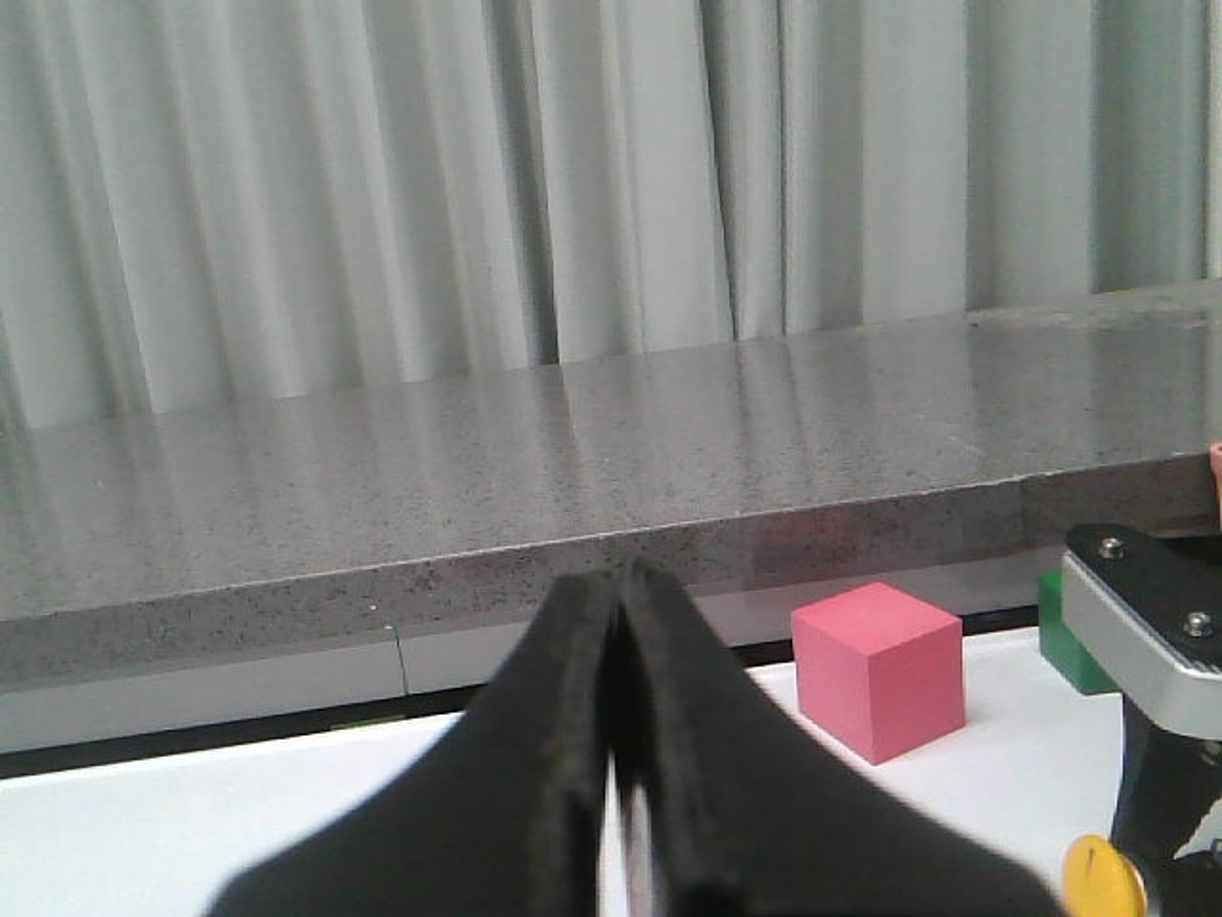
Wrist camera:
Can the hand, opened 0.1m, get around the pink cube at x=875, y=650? Yes
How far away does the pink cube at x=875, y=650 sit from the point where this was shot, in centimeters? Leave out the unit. 45.4
